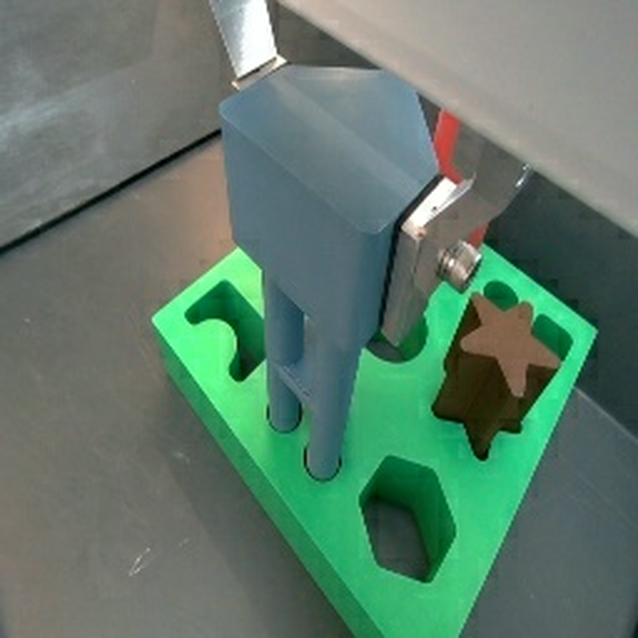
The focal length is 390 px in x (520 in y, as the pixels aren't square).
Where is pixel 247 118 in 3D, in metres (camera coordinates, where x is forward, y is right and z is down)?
(0.128, -0.021, -0.050)

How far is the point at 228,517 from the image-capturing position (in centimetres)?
25.5

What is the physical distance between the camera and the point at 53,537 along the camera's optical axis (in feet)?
0.80

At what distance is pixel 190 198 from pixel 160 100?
0.10 meters

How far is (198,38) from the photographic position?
45.5 centimetres

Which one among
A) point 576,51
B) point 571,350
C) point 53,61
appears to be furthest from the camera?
point 53,61

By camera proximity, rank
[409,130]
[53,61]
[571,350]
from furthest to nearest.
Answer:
[53,61]
[571,350]
[409,130]

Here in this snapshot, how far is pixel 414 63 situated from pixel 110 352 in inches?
11.93

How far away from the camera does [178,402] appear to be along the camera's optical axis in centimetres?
29.3

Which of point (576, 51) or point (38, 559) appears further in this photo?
point (38, 559)

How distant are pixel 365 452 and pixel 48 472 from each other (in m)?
0.21

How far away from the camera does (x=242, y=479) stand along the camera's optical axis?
0.27 m

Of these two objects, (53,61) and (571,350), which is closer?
(571,350)

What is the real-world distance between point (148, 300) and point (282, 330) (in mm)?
203

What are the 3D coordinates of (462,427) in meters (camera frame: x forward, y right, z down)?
(0.240, 0.093, 0.050)

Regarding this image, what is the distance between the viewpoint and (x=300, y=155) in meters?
0.12

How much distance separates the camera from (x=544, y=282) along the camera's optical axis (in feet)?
1.05

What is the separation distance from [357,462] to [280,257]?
0.12m

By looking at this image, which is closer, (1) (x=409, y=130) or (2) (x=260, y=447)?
(1) (x=409, y=130)

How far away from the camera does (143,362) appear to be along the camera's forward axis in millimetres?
307

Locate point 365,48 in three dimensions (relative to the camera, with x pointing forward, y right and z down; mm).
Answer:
(80, 11, -42)

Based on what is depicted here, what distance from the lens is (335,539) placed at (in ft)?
0.67

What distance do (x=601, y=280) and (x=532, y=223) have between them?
0.06 meters
